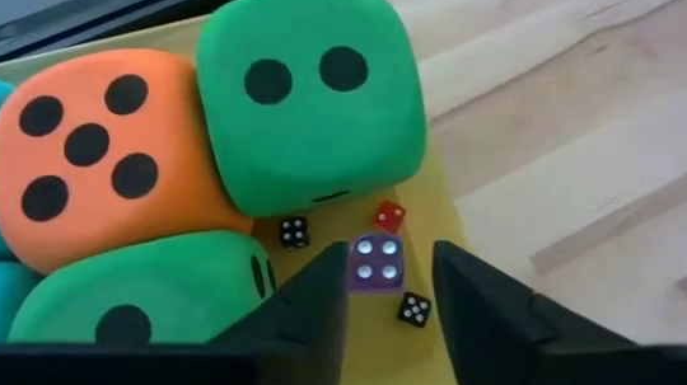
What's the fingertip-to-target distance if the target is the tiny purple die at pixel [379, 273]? Approx. 0.6 centimeters
